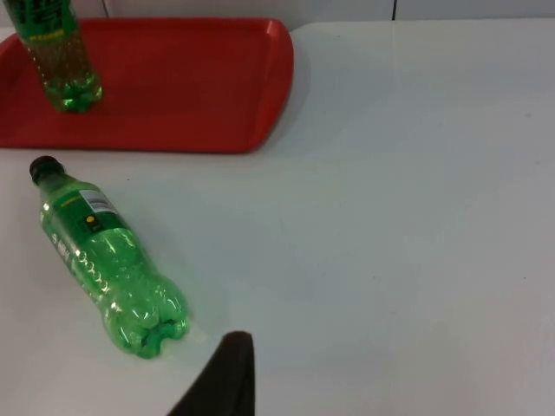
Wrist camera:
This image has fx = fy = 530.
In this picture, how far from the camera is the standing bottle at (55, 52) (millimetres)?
The camera sees the standing bottle at (55, 52) at a depth of 565 mm.

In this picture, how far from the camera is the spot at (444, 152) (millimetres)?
The camera sees the spot at (444, 152) at a depth of 554 mm.

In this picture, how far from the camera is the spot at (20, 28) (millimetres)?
The camera sees the spot at (20, 28) at a depth of 542 mm.

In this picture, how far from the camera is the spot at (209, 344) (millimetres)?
The camera sees the spot at (209, 344) at a depth of 429 mm.

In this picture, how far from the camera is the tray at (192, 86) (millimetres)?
The camera sees the tray at (192, 86) at a depth of 652 mm.

